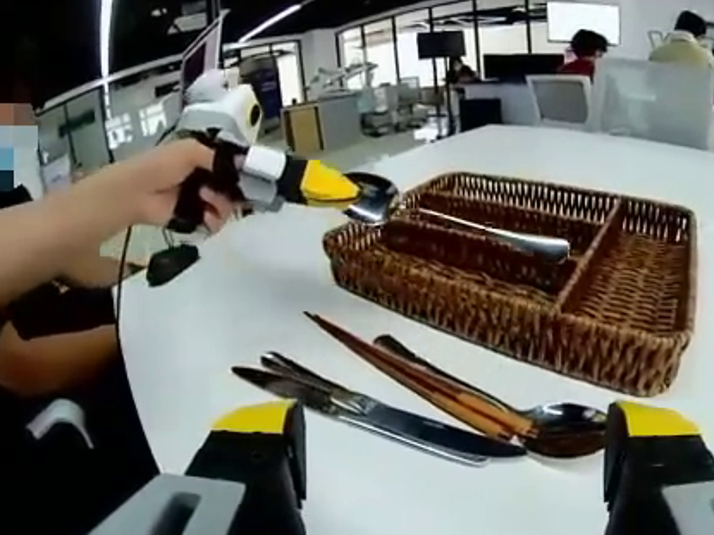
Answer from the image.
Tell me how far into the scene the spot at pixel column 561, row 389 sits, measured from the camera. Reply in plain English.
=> The camera's distance to the spot at pixel column 561, row 389 comes out to 21.4 centimeters.
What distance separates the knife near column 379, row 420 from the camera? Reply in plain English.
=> Seen from the camera, the knife near column 379, row 420 lies at a depth of 23.4 centimeters.
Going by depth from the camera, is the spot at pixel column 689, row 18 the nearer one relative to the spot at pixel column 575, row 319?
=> nope
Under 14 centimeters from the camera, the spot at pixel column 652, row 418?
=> yep
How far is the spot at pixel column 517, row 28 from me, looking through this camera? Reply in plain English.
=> The estimated depth of the spot at pixel column 517, row 28 from the camera is 406.3 centimeters.
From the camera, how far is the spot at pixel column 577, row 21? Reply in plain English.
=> Looking through the camera, the spot at pixel column 577, row 21 is about 199.9 centimeters away.
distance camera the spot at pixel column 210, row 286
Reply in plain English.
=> The spot at pixel column 210, row 286 is at a depth of 46.6 centimeters.
